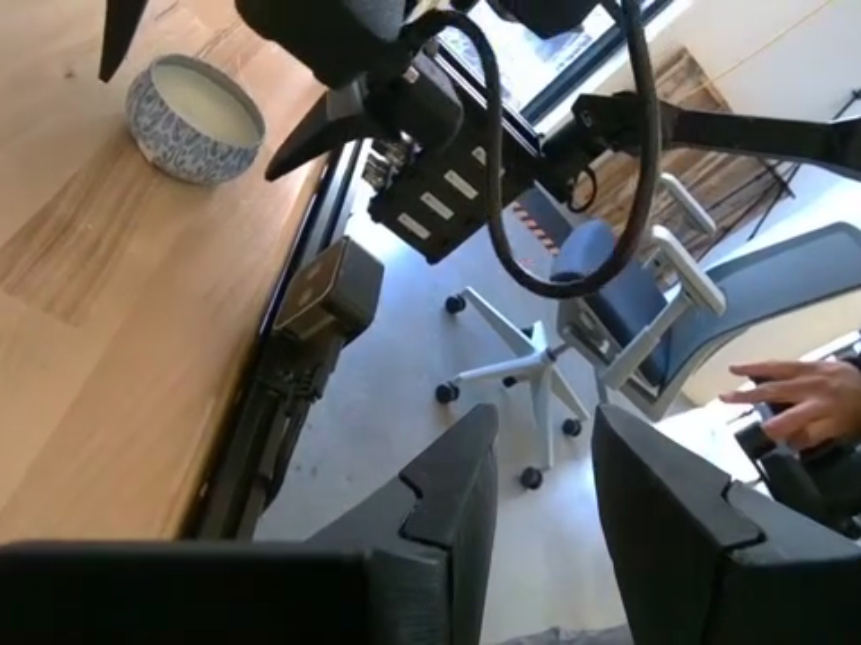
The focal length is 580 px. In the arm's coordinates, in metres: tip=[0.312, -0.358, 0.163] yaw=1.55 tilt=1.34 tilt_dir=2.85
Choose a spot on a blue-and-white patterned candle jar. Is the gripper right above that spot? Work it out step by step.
Blue-and-white patterned candle jar: pixel (194, 117)
Where the gripper would land: below the image
Error right in the image: about -0.090 m
Error up in the image: about 0.209 m
Image right, in the arm's axes = (cos(yaw), sin(yaw)) = (cos(1.55), sin(1.55)) = (0.021, 1.000)
Image up, in the arm's axes = (-sin(yaw), cos(yaw)) = (-1.000, 0.021)
Move = error right * image right + error up * image up = -0.090 * (0.021, 1.000) + 0.209 * (-1.000, 0.021) = (-0.211, -0.086) m
Goal = tip + move = (0.312, -0.358) + (-0.211, -0.086) = (0.101, -0.444) m
Distance to move = sqrt((-0.211)^2 + (-0.086)^2) = 0.228 m
Lined up (within 0.02 m)? 0.228 >= 0.02, so no
